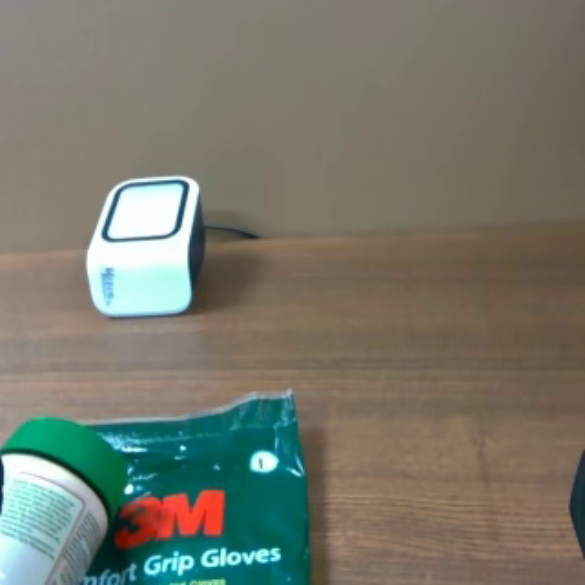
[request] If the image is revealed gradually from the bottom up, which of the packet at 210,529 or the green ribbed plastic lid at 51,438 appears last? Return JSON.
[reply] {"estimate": "the green ribbed plastic lid"}
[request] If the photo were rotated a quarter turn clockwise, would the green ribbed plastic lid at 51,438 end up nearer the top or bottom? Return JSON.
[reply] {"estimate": "top"}
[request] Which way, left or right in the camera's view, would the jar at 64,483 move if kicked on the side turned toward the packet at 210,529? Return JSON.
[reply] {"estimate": "left"}
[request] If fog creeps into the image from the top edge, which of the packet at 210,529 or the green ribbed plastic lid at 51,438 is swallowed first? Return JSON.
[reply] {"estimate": "the green ribbed plastic lid"}
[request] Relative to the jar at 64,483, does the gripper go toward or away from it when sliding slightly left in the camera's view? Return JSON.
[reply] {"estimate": "toward"}
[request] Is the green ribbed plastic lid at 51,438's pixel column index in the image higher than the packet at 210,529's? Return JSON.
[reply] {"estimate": "no"}
